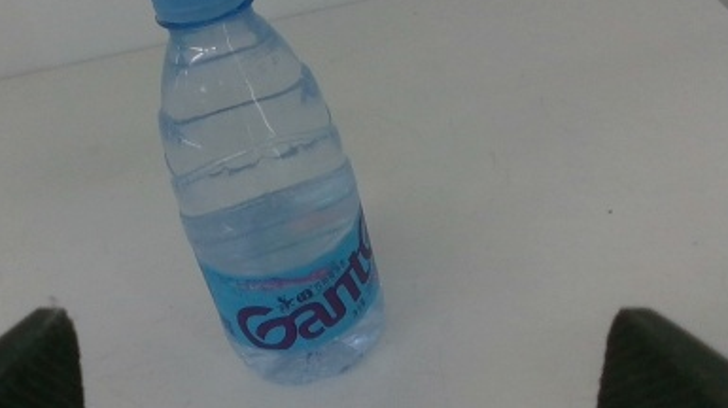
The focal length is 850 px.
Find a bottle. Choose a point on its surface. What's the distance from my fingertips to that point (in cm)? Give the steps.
Where the fingertips would meet: pixel (335, 380), depth ≈ 11.9 cm
Bottle: pixel (265, 184), depth ≈ 28.3 cm
Ahead = object depth - fingertip depth = 28.3 - 11.9 = 16.4 cm
Right of the fingertips ≈ -1.3 cm
Down from the fingertips ≈ -2.1 cm
Total distance = sqrt(ahead^2 + right^2 + down^2) = sqrt(16.4^2 + (-1.3)^2 + (-2.1)^2) = 16.6 cm
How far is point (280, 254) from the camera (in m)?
0.293
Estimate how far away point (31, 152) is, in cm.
54.9
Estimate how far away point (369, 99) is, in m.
0.509
